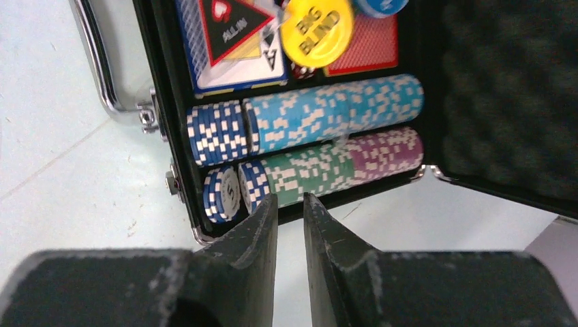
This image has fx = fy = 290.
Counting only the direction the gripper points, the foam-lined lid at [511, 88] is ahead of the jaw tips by 81 millimeters.
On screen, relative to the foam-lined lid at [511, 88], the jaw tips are lower.
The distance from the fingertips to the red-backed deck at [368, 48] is 146 millimeters.
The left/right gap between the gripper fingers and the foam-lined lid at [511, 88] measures 147 millimeters right.
